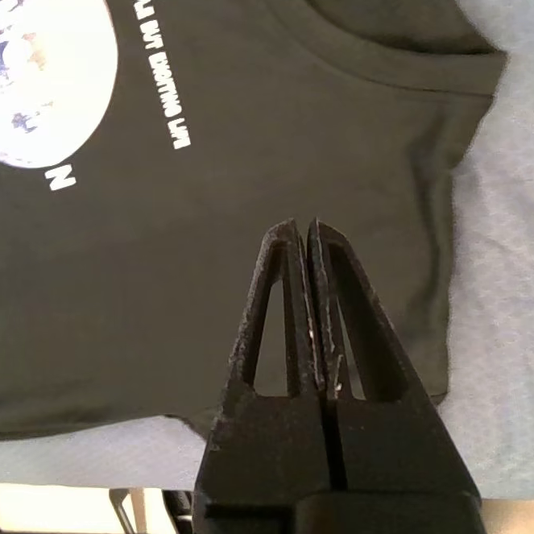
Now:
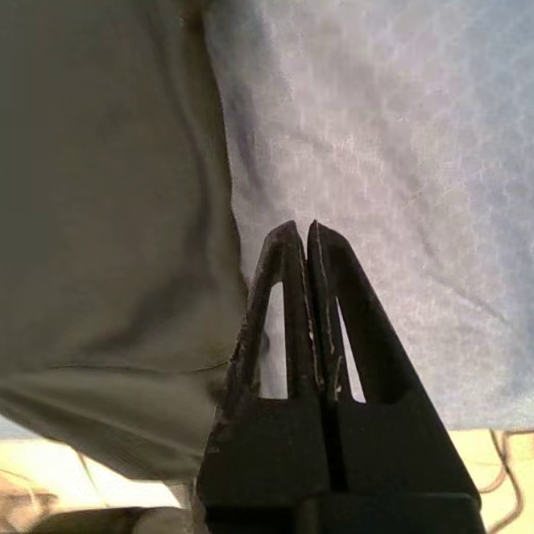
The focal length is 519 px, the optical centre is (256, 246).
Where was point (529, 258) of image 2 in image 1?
out of view
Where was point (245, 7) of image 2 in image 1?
[468, 166]
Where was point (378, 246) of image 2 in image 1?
out of view
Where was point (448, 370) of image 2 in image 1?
out of view
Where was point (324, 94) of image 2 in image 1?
[510, 218]
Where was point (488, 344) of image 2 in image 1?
out of view
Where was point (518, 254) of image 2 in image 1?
out of view
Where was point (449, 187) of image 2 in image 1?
out of view
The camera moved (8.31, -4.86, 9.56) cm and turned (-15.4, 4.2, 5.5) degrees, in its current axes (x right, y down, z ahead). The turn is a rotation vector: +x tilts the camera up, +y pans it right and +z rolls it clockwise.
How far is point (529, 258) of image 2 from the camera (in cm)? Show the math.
Same point in image 1: out of view, so can't triangulate
Depth by eye ≈ 17.3 cm
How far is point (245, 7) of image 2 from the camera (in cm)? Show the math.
Same point in image 1: (468, 166)
Lens distortion: small
Without the rotation = (468, 166) rotated by (15.4, -4.2, -5.5) degrees = (425, -2)
Shift in x = 425 - 245 = 180 px
Pixels from centre = 425 - 256 = 169 px
Depth = (focal length * move right - pixels from centre * move ahead) / shift = (519 * 8.31 - 169 * 9.56) / 180 = (4312.89 - 1615.64) / 180 = 2697.25 / 180 = 15.0 cm
